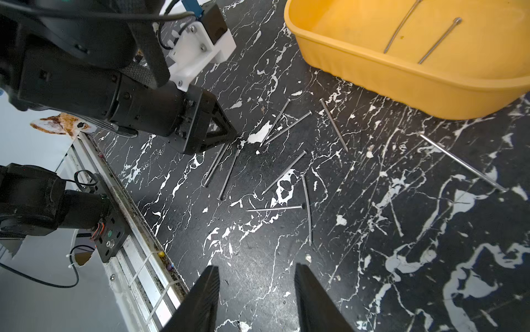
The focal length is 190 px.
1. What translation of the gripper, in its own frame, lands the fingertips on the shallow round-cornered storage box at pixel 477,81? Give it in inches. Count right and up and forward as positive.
(5.9, 3.2, 3.0)
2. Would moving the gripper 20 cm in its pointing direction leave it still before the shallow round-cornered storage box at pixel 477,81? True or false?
false
